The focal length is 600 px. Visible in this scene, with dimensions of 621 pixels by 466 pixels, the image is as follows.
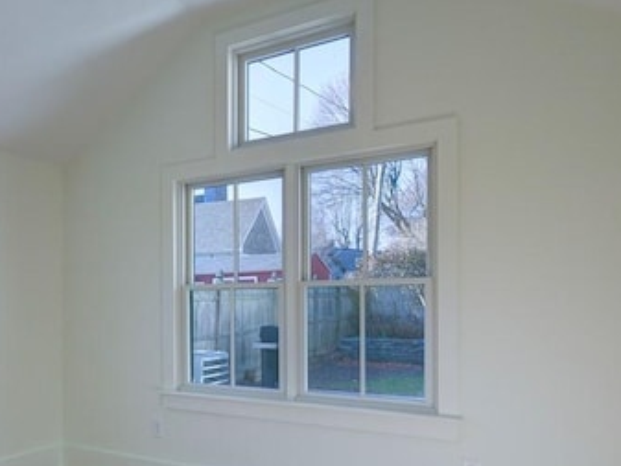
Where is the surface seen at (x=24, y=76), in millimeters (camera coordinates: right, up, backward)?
(-1706, 942, -3436)

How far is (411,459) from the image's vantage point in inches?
125

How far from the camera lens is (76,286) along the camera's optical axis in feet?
14.0

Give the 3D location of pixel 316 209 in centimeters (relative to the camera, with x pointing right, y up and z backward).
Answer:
(1, 14, -363)

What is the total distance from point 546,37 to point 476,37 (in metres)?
0.31

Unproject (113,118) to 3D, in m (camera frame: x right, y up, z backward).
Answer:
(-1.41, 0.82, -4.18)

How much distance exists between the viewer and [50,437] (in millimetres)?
4135

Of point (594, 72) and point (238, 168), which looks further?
point (238, 168)

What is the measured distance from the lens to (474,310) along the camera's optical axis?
10.3 feet

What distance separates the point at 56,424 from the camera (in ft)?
13.7

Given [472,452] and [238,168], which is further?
[238,168]

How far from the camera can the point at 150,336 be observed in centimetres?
395

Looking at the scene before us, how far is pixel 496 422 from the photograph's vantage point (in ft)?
10.0

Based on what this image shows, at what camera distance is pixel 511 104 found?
315cm

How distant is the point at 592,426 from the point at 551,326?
460mm

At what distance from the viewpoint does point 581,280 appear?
9.73 feet

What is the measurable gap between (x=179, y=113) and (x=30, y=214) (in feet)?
4.35

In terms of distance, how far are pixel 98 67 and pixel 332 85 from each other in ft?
4.80

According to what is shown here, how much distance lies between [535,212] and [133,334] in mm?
2556

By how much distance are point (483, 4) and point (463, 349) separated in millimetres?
1696

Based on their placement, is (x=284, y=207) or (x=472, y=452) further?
(x=284, y=207)
